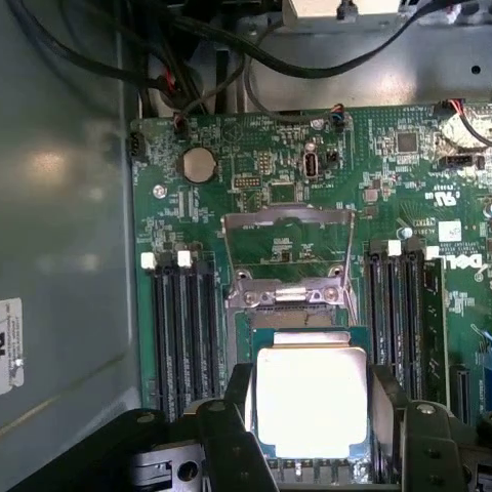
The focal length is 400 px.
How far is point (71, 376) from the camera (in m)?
0.17
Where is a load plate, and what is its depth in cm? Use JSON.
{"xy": [287, 246], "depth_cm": 23.8}
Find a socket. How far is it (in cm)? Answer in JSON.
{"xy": [297, 318], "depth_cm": 23.1}
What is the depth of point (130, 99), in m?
0.24
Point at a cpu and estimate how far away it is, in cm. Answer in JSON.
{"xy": [311, 401], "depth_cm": 13.6}
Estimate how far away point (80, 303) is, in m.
0.18
